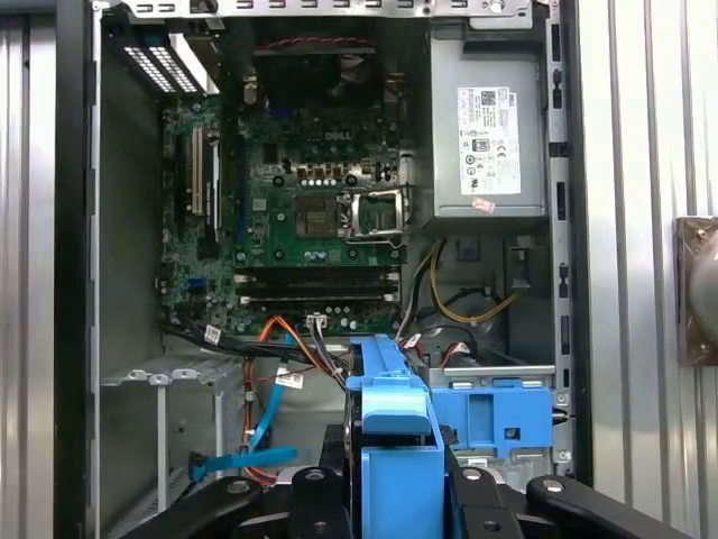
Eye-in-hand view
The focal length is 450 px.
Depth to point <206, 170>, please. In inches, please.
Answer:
17.4 in
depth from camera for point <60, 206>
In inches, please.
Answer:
11.5 in
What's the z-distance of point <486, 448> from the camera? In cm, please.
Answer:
29.7 cm
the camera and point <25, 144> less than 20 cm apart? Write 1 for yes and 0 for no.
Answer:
0
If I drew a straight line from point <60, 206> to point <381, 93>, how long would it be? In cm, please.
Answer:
27.1 cm
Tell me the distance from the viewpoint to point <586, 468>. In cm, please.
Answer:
29.5 cm
